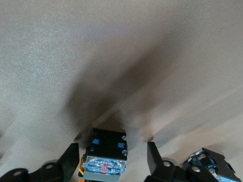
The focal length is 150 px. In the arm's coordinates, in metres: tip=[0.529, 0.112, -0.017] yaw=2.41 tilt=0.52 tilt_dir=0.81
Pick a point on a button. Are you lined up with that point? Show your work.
Button: pixel (104, 159)
Spot straight below the gripper: (113, 148)
Error right in the picture ≈ -0.003 m
Error up in the picture ≈ 0.033 m, ignoring height (the point only appears below the landing spot because of the viewpoint)
Picture right, in the arm's axes = (cos(yaw), sin(yaw)) = (cos(2.41), sin(2.41)) = (-0.744, 0.668)
Picture up, in the arm's axes = (-sin(yaw), cos(yaw)) = (-0.668, -0.744)
Move = error right × picture right + error up × picture up = -0.003 × (-0.744, 0.668) + 0.033 × (-0.668, -0.744) = (-0.020, -0.027) m
Target = tip + move = (0.529, 0.112) + (-0.020, -0.027) = (0.509, 0.085) m
Distance to move = √((-0.020)² + (-0.027)²) = 0.034 m
Lined up (within 0.02 m)? 0.034 ≥ 0.02, so no
